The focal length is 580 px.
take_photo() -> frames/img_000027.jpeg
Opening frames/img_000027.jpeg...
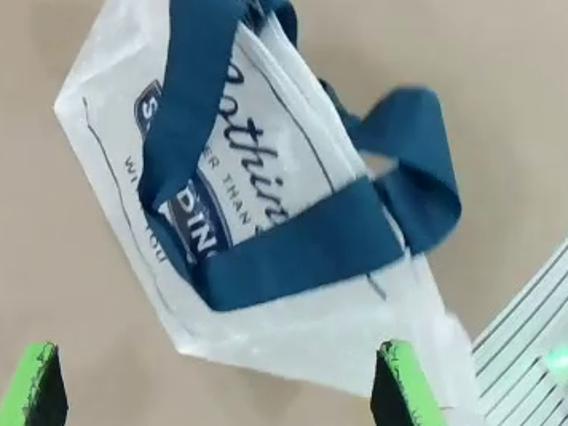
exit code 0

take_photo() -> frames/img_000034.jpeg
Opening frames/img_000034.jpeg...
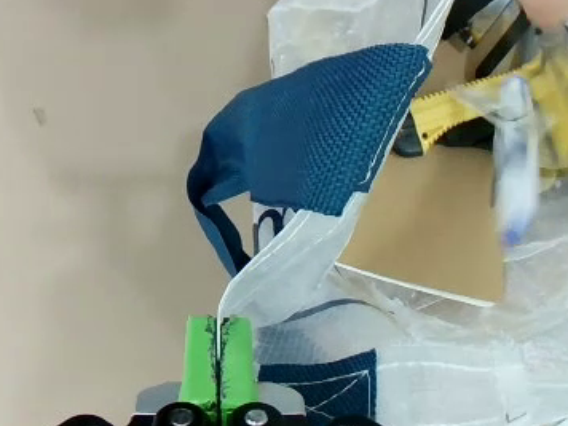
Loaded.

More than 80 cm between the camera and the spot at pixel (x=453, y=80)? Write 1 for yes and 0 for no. 0
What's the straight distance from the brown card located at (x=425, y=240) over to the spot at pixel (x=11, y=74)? 30.2 cm.
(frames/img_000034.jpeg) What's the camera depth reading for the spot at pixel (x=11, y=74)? 37.0 cm.
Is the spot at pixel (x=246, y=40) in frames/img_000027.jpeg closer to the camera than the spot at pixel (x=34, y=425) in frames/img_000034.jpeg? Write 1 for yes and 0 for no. 1
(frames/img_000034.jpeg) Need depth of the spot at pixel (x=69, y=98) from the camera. 37.5 cm.
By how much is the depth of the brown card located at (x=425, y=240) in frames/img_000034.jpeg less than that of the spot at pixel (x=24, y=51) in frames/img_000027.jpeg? 11.1 cm.
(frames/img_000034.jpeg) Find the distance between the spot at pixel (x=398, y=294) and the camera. 37.1 cm.
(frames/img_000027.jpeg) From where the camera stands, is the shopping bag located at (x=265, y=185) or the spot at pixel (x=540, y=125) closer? The shopping bag located at (x=265, y=185).
